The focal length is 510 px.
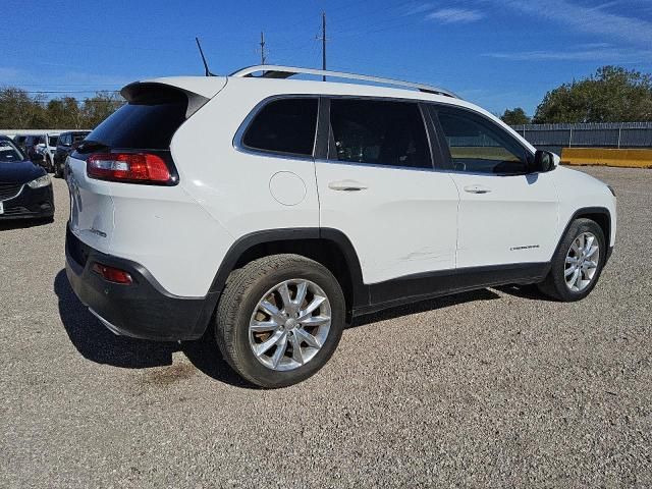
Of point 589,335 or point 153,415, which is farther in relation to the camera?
point 589,335

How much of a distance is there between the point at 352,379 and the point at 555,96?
65.6 m

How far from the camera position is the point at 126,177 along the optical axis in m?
2.73

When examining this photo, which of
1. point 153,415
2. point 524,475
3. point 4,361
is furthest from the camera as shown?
point 4,361

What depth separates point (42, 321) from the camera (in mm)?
4309

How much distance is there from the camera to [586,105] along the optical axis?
5778 centimetres

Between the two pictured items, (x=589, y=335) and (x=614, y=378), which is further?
(x=589, y=335)

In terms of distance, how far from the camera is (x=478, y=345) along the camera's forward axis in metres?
3.83

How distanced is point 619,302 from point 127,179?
14.5 ft

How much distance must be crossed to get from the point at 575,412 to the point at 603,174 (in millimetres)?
19235

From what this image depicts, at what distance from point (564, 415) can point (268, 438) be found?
166 centimetres

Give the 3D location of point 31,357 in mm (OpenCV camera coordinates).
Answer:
(-2087, 797, 3627)

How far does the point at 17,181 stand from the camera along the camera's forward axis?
8.25m

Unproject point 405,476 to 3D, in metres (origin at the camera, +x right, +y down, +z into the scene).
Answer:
(0.38, 1.09, 2.40)

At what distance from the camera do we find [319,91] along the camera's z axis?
130 inches

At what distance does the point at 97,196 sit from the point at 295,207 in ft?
3.62

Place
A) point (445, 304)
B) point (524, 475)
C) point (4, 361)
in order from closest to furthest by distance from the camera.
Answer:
point (524, 475) < point (4, 361) < point (445, 304)

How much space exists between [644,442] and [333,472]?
1.61 meters

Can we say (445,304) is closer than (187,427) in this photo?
No

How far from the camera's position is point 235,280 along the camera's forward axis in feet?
9.72

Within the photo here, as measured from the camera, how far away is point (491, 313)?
14.9 feet

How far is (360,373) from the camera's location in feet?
11.2

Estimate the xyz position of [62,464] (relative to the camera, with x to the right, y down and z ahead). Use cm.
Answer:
(-127, 106, 247)
